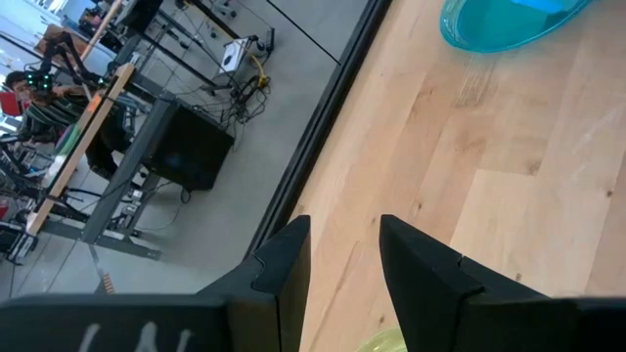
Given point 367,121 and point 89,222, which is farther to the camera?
point 89,222

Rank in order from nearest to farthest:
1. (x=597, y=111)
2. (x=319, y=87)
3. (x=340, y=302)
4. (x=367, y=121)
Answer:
(x=597, y=111)
(x=340, y=302)
(x=367, y=121)
(x=319, y=87)

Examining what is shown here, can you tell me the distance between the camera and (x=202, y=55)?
3.375m

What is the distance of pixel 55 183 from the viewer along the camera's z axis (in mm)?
2027

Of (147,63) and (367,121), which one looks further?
(147,63)

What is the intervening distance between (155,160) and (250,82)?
104.9 cm

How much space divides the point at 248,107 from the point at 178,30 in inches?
62.52

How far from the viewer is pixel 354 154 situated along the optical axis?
393 millimetres

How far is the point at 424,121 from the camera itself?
1.135ft

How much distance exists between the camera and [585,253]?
0.701 ft

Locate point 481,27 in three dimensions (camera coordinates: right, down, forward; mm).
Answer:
(184, -169, 349)

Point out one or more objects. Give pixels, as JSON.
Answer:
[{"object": "lime green dish", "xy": [380, 343]}]

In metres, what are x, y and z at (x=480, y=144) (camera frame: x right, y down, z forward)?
(0.154, -0.033, 0.294)

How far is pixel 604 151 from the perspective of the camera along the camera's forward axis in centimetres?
23.0

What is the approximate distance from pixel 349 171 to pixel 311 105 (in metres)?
1.740

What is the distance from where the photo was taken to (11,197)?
2259 millimetres

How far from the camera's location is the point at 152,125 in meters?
2.123

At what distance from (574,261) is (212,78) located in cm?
319.9
